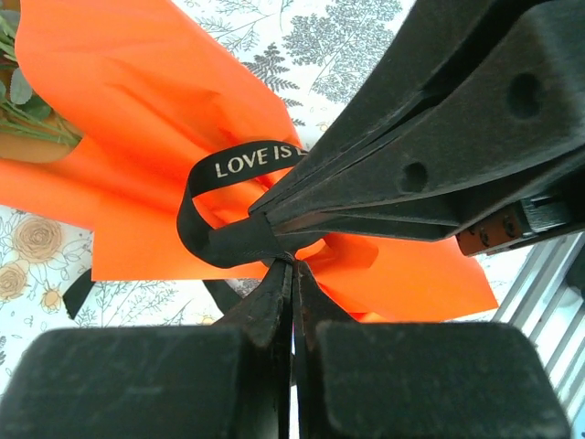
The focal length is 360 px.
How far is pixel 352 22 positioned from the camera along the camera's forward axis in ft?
1.205

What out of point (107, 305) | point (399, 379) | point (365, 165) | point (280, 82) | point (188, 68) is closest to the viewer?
point (399, 379)

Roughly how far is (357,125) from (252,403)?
0.082 metres

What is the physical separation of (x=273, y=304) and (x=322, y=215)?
46 millimetres

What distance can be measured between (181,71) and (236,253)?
17.1 cm

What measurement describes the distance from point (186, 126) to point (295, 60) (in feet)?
0.511

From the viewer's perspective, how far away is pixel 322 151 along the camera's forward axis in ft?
0.379

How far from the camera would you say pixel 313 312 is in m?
0.088

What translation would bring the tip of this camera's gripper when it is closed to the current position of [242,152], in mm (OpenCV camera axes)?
(-33, -66, 98)

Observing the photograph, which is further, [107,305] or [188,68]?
[107,305]

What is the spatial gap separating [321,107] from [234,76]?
0.352ft

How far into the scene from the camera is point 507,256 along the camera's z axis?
1.170 feet

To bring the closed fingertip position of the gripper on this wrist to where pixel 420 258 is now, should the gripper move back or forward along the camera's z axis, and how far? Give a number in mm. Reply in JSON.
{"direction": "forward", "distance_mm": 72}

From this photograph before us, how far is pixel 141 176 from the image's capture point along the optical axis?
0.292 metres

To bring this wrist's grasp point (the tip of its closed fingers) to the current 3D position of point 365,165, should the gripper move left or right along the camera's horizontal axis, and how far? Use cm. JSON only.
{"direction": "right", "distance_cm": 2.0}

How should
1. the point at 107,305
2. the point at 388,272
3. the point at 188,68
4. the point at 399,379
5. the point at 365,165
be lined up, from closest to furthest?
the point at 399,379 < the point at 365,165 < the point at 388,272 < the point at 188,68 < the point at 107,305

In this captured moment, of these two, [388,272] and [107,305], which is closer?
[388,272]

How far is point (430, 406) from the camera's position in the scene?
29mm

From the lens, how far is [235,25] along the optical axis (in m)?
0.353

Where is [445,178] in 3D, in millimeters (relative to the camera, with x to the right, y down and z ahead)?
(35, -9, 80)

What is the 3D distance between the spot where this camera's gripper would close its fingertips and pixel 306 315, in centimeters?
6.4

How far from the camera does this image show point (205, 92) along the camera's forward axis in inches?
9.88

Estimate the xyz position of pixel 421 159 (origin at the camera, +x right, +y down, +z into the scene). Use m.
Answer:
(0.032, -0.015, 0.086)

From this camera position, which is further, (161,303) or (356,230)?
(161,303)

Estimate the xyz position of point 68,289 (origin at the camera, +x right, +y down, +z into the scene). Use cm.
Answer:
(-18.7, 5.9, 30.0)

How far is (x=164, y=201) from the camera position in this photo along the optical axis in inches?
11.36

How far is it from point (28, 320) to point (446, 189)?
13.81 inches
